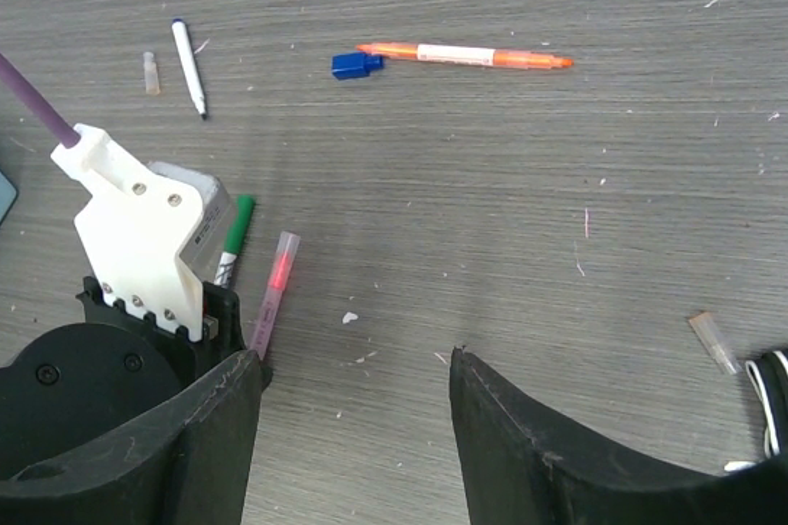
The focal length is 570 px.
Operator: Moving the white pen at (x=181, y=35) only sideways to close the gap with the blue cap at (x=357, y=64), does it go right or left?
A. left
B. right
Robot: B
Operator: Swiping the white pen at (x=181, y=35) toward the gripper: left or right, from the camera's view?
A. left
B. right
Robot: B
